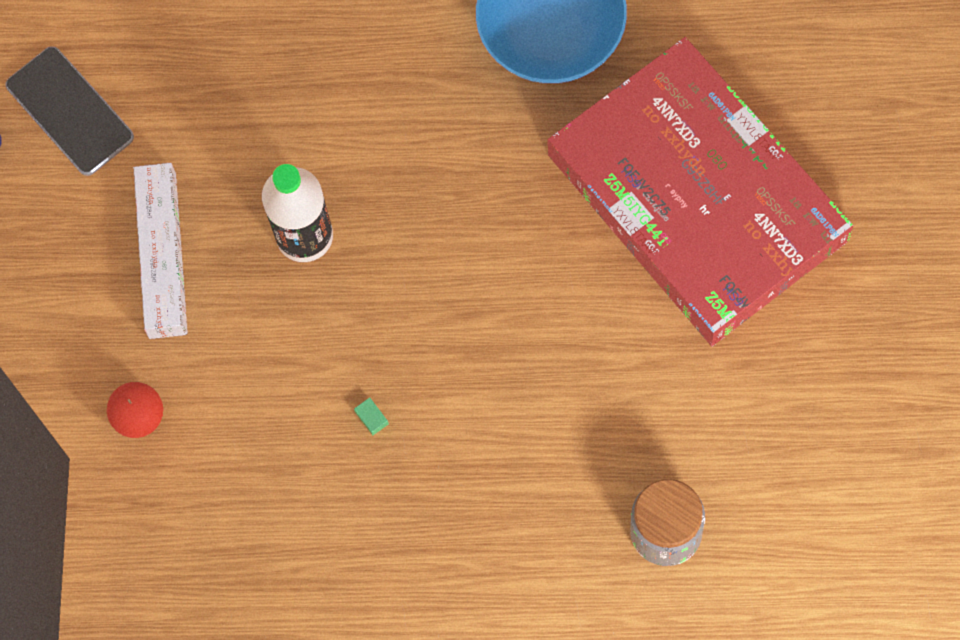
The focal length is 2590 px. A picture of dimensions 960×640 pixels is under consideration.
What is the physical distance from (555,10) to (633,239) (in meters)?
0.32

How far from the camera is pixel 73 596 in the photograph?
9.444 ft

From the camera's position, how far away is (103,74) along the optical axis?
3.07 meters

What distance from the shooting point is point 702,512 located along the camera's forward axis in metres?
2.78

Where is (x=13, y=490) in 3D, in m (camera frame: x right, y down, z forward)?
(-0.451, 0.165, 2.507)

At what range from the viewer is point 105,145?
3.03m

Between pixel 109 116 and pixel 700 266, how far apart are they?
719mm

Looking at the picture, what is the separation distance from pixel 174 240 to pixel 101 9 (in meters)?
0.33

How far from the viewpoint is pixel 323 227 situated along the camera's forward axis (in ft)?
9.60

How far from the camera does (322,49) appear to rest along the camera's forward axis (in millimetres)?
3067

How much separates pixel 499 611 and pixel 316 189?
50.8cm

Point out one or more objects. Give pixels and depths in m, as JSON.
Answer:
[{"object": "box", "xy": [699, 190], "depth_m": 2.936}, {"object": "phone", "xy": [69, 111], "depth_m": 3.048}]

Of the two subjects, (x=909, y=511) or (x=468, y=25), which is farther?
(x=468, y=25)

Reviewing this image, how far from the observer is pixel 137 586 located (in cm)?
287.9

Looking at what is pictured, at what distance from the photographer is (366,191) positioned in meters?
3.01

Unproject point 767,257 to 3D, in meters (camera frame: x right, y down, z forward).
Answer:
(0.323, -0.070, 2.908)
